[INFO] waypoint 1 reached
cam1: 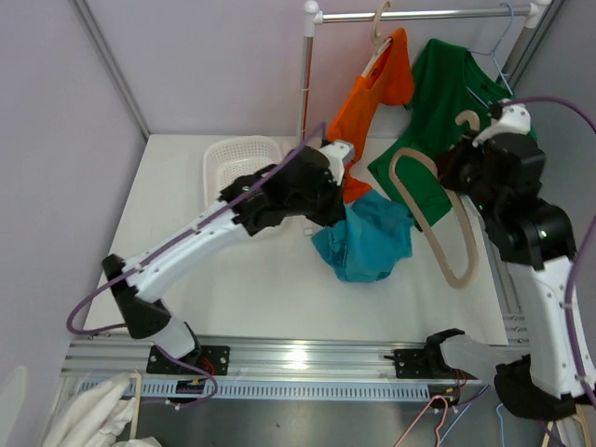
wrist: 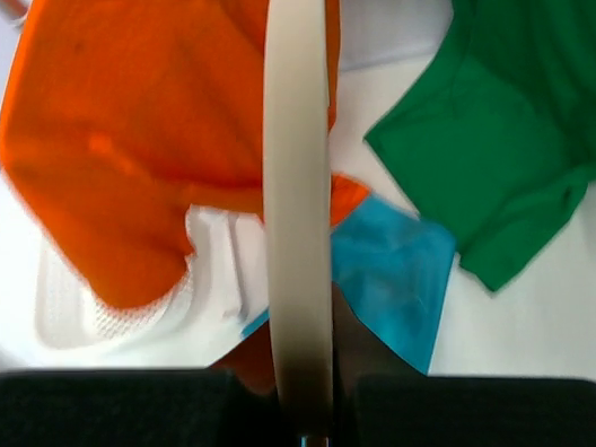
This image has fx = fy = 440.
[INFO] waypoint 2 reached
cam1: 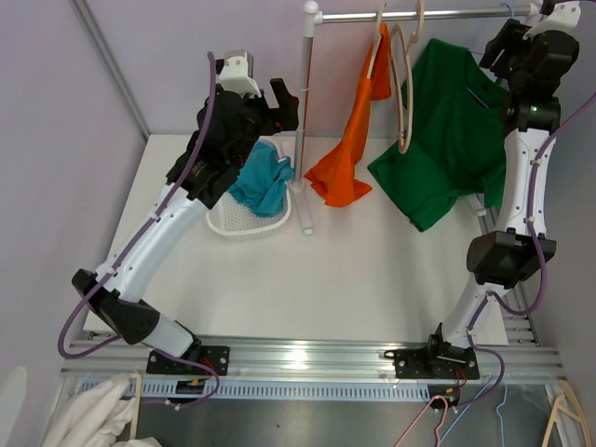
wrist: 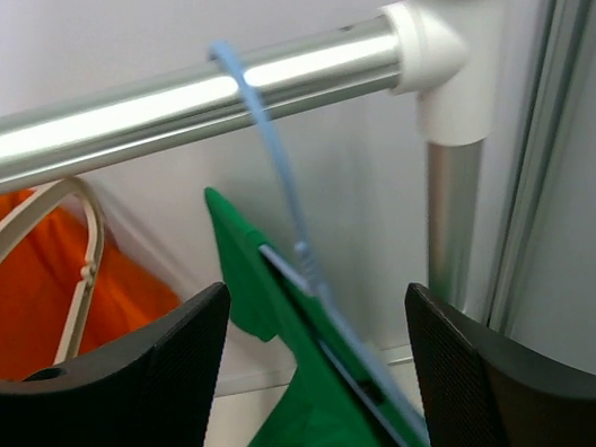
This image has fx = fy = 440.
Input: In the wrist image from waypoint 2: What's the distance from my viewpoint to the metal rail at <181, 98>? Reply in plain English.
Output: 119 millimetres from the camera.
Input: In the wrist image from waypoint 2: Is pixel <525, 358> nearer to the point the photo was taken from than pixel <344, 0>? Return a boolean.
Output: True
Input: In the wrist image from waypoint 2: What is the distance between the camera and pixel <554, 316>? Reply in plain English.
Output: The depth is 445 millimetres.
